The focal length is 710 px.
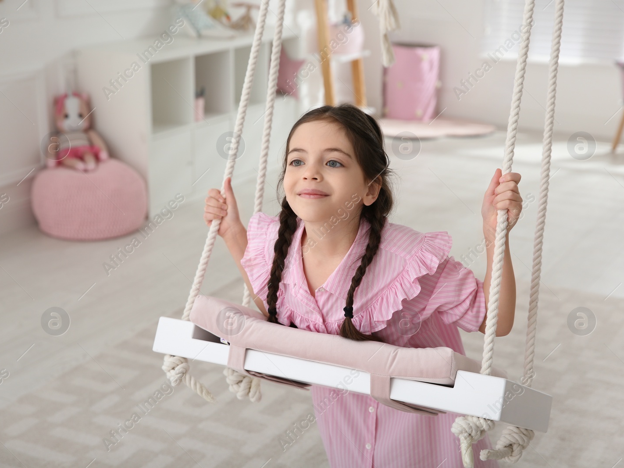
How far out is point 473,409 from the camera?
1055 millimetres

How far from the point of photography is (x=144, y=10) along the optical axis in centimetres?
372

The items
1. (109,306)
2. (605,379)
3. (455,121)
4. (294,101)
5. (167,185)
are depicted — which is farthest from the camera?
(455,121)

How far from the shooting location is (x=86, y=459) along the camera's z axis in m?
1.72

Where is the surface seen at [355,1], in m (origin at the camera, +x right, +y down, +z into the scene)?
(0.30, -1.59, 4.88)

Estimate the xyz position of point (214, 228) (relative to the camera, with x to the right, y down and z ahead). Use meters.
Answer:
(-0.19, -0.01, 1.36)

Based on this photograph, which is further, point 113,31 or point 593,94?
point 593,94

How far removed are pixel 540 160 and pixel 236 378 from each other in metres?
3.72

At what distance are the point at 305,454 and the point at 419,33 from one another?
14.3 ft

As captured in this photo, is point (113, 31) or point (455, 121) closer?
point (113, 31)

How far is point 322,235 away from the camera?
1.29 meters

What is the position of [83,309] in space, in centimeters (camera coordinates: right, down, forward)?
(-80, 26, 250)

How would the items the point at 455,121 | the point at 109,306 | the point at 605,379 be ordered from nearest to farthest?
the point at 605,379, the point at 109,306, the point at 455,121

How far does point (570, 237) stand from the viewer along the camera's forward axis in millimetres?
3268

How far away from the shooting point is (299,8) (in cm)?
459

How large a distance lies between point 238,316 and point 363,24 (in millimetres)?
4728

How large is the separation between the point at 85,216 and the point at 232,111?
3.76ft

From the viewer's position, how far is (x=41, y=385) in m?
2.03

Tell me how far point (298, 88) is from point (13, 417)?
2.98 metres

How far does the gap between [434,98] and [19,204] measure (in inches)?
127

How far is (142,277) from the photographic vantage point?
9.13 feet

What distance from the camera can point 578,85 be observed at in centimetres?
517

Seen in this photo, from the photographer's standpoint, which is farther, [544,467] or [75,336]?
[75,336]
